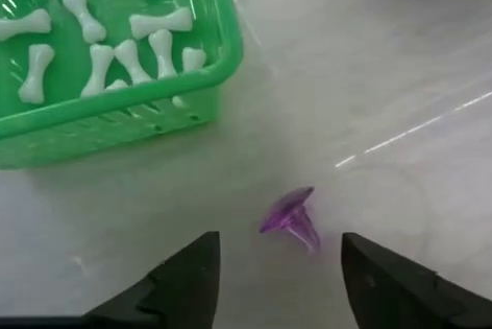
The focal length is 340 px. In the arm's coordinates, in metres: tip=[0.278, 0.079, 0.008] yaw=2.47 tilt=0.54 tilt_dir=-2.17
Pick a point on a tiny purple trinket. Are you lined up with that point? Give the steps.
Tiny purple trinket: at (290, 217)
Going straight down, the gripper lands at: (280, 247)
Error right in the picture ≈ 0.004 m
Error up in the picture ≈ 0.011 m
Picture right, in the arm's axes = (cos(yaw), sin(yaw)) = (cos(2.47), sin(2.47)) = (-0.783, 0.622)
Picture up, in the arm's axes = (-sin(yaw), cos(yaw)) = (-0.622, -0.783)
Move = error right × picture right + error up × picture up = 0.004 × (-0.783, 0.622) + 0.011 × (-0.622, -0.783) = (-0.010, -0.006) m
Target = tip + move = (0.278, 0.079) + (-0.010, -0.006) = (0.268, 0.073) m
Distance to move = √((-0.010)² + (-0.006)²) = 0.012 m
Lined up (within 0.02 m)? 0.012 < 0.02, so yes
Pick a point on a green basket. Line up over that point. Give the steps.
Green basket: at (72, 113)
Going straight down, the gripper lands at: (280, 247)
Error right in the picture ≈ -0.049 m
Error up in the picture ≈ 0.030 m
Picture right, in the arm's axes = (cos(yaw), sin(yaw)) = (cos(2.47), sin(2.47)) = (-0.783, 0.622)
Picture up, in the arm's axes = (-sin(yaw), cos(yaw)) = (-0.622, -0.783)
Move = error right × picture right + error up × picture up = -0.049 × (-0.783, 0.622) + 0.030 × (-0.622, -0.783) = (0.020, -0.054) m
Target = tip + move = (0.278, 0.079) + (0.020, -0.054) = (0.298, 0.025) m
Distance to move = √(0.020² + (-0.054)²) = 0.058 m
Lined up to begin with (within 0.02 m)? 0.058 ≥ 0.02, so no
